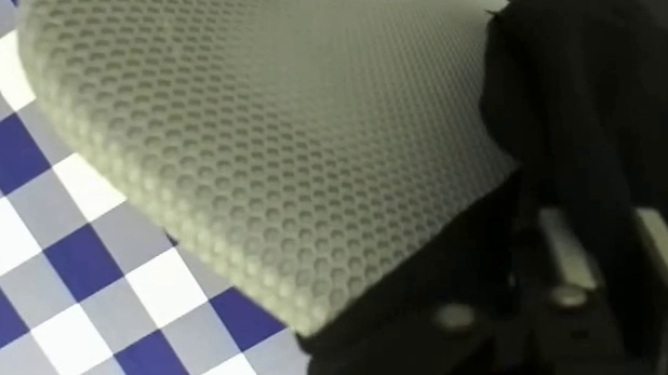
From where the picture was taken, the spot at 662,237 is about 6 inches away.
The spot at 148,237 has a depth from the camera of 22 inches.
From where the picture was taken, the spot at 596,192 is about 6 inches away.
